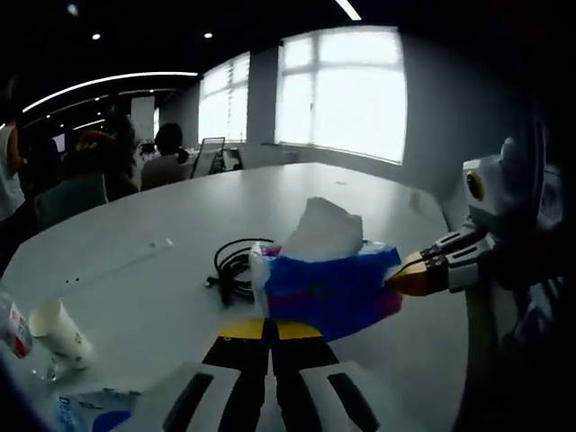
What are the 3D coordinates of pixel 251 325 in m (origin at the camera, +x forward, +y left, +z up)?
(0.094, 0.016, -0.054)

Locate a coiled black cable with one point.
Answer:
(234, 266)

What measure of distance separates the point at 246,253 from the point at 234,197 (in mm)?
317

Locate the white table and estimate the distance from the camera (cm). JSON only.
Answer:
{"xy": [180, 216], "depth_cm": 49.5}

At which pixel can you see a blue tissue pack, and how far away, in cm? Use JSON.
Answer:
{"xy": [335, 290], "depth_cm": 13.3}

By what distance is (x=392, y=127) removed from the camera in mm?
1546

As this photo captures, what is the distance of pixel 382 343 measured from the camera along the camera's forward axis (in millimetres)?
183

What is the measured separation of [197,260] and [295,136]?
2.55 m

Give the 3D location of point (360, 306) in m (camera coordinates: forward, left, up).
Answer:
(0.143, -0.068, -0.068)

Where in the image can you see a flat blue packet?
(90, 410)

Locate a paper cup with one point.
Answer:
[59, 329]

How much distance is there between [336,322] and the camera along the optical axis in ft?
0.43

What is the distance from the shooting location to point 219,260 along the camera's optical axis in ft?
1.09

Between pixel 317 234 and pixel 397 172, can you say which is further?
pixel 397 172

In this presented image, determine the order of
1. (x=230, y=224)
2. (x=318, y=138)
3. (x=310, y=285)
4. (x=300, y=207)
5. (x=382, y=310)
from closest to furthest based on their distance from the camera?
(x=310, y=285) → (x=382, y=310) → (x=230, y=224) → (x=300, y=207) → (x=318, y=138)

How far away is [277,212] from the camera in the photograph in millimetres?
512

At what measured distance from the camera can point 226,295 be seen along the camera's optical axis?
25.9 centimetres

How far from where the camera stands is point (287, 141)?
258.0 cm

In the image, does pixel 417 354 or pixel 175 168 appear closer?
pixel 417 354

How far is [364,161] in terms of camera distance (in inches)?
75.24

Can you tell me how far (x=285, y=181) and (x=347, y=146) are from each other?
163.6 centimetres

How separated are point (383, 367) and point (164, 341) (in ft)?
0.89

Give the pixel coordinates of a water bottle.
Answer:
[13,329]
